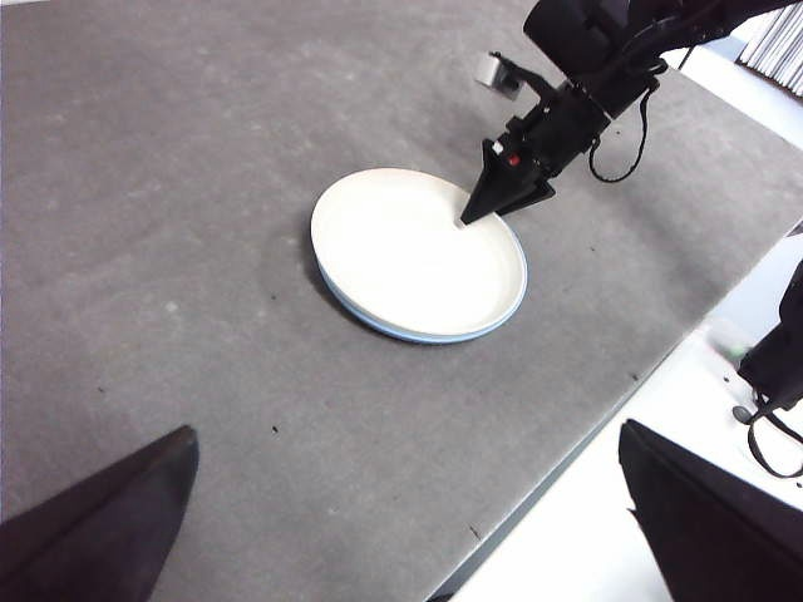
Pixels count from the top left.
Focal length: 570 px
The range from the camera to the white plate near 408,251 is 54.1 cm.
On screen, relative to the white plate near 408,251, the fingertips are lower.
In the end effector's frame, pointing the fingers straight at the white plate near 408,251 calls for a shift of 0.4 cm left and 7.4 cm down.
